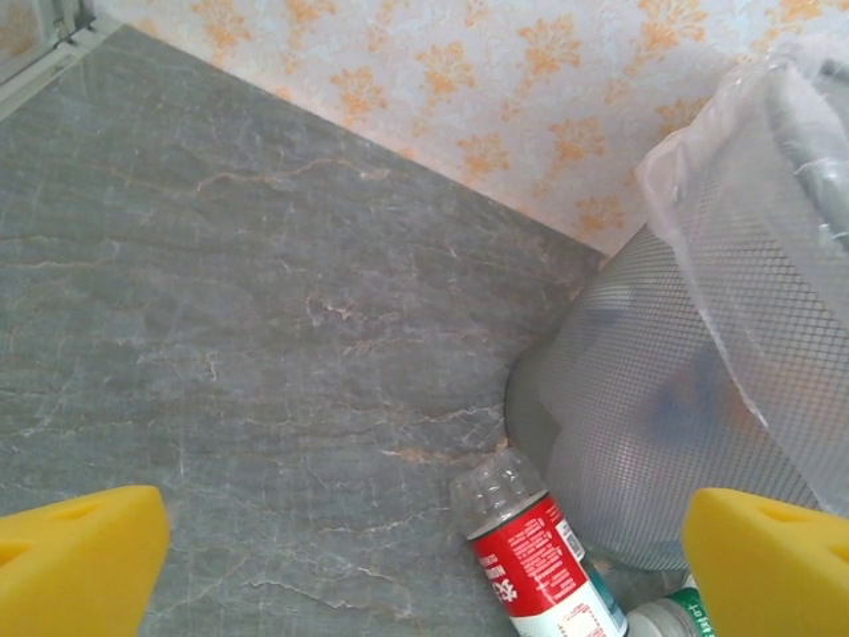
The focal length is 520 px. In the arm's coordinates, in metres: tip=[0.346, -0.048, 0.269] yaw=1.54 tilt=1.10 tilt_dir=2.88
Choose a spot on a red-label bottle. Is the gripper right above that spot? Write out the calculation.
Red-label bottle: pixel (537, 558)
Spot straight below the gripper: (240, 621)
Offset right in the image ≈ 0.161 m
Offset up in the image ≈ 0.035 m
Image right, in the arm's axes = (cos(yaw), sin(yaw)) = (cos(1.54), sin(1.54)) = (0.031, 1.000)
Image up, in the arm's axes = (-sin(yaw), cos(yaw)) = (-1.000, 0.031)
Move = offset right × image right + offset up × image up = 0.161 × (0.031, 1.000) + 0.035 × (-1.000, 0.031) = (-0.030, 0.162) m
Target = tip + move = (0.346, -0.048) + (-0.030, 0.162) = (0.316, 0.114) m
Distance to move = √((-0.030)² + 0.162²) = 0.165 m
Lined up (within 0.02 m)? 0.165 ≥ 0.02, so no
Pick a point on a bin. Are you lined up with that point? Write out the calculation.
Bin: pixel (717, 398)
Spot straight below the gripper: (240, 621)
Offset right in the image ≈ 0.191 m
Offset up in the image ≈ 0.091 m
Image right, in the arm's axes = (cos(yaw), sin(yaw)) = (cos(1.54), sin(1.54)) = (0.031, 1.000)
Image up, in the arm's axes = (-sin(yaw), cos(yaw)) = (-1.000, 0.031)
Move = offset right × image right + offset up × image up = 0.191 × (0.031, 1.000) + 0.091 × (-1.000, 0.031) = (-0.085, 0.194) m
Target = tip + move = (0.346, -0.048) + (-0.085, 0.194) = (0.261, 0.146) m
Distance to move = √((-0.085)² + 0.194²) = 0.212 m
Lined up (within 0.02 m)? 0.212 ≥ 0.02, so no
